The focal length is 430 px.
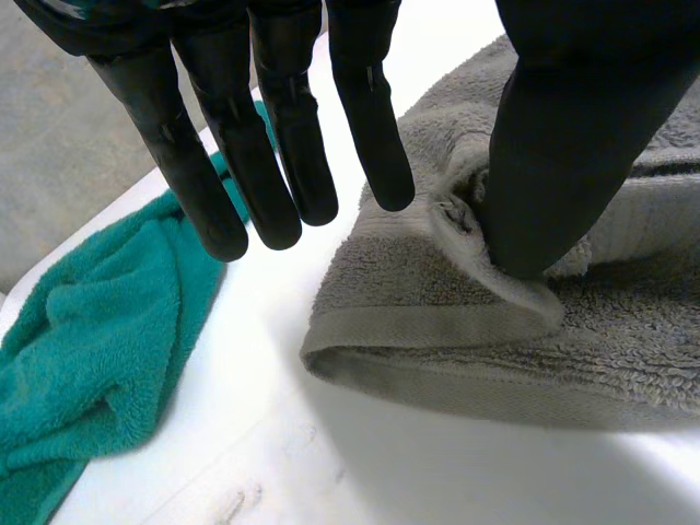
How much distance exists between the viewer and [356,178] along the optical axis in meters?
0.310

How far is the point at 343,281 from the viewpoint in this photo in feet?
0.684

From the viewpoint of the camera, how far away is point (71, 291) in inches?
11.87

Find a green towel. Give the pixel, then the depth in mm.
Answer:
(88,350), 240 mm

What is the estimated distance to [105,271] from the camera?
307 millimetres

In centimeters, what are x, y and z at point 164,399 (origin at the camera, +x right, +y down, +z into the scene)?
(-10.8, 7.8, 24.8)

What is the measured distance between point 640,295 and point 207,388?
0.213m

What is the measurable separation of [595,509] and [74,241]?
0.678 meters

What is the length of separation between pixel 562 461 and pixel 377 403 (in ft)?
0.238

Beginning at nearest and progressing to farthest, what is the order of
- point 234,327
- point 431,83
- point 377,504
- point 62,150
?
point 377,504, point 234,327, point 431,83, point 62,150

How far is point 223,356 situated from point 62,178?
0.506 meters

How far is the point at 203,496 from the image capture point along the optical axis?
19.4 centimetres

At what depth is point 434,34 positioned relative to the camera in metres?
0.413

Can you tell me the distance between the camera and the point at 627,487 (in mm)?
122

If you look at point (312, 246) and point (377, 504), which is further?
point (312, 246)

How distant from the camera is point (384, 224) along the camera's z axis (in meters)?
0.220

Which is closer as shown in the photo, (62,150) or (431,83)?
(431,83)

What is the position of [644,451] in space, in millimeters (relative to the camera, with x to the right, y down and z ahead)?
(87, 55, 126)
